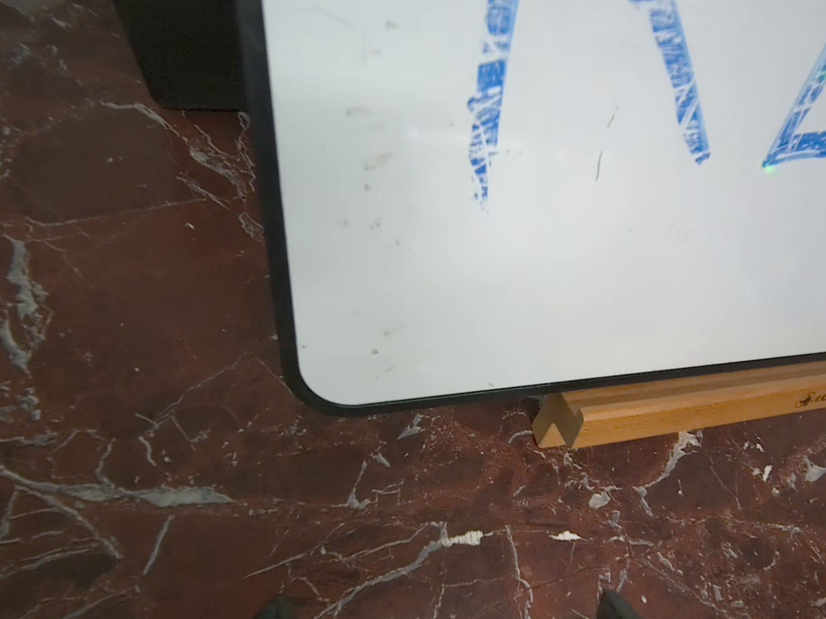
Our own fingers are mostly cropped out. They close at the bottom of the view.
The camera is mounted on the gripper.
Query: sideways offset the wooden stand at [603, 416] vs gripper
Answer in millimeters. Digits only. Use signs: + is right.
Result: +66
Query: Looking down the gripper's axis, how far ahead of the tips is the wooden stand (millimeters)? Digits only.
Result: 92
